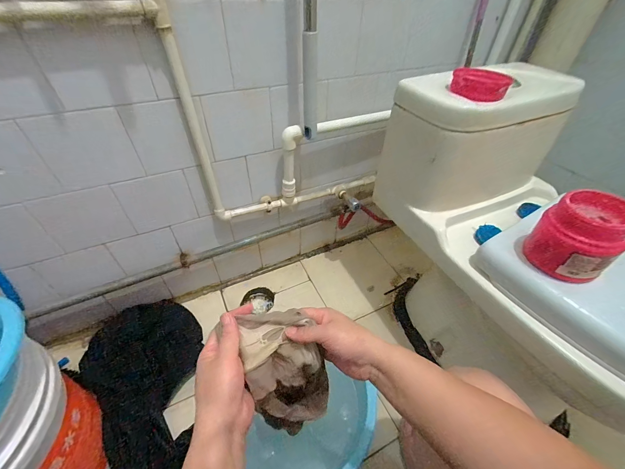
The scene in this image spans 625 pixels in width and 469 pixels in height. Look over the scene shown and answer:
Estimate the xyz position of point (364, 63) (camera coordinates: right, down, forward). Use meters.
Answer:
(0.127, -0.419, 0.671)

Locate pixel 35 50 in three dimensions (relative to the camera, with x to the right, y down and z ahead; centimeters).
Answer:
(-42.7, -28.5, 42.4)

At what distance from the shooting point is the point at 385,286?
3.154 ft

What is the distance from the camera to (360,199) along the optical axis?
987 mm

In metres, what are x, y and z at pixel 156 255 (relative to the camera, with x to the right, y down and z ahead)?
(-0.426, 0.057, 0.751)

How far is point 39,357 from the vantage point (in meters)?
0.437

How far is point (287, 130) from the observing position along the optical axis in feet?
2.116

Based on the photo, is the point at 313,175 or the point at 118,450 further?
the point at 313,175

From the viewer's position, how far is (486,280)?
1.580 ft

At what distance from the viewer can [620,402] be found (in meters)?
0.362

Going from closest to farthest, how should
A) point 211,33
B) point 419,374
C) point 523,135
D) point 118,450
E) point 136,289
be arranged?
point 419,374 < point 211,33 < point 118,450 < point 523,135 < point 136,289

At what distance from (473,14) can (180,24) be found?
0.714 meters

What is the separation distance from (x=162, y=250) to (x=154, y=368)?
0.309 m

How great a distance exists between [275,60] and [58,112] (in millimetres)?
409

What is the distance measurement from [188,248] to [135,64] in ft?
1.486

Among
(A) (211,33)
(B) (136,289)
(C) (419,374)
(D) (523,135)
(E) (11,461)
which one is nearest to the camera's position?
(C) (419,374)

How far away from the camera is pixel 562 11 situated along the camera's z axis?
76.6 centimetres

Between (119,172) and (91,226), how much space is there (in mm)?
153

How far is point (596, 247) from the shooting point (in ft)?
1.194

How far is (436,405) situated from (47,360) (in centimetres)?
58.8

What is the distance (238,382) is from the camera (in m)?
0.281

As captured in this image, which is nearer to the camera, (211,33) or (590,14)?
(211,33)
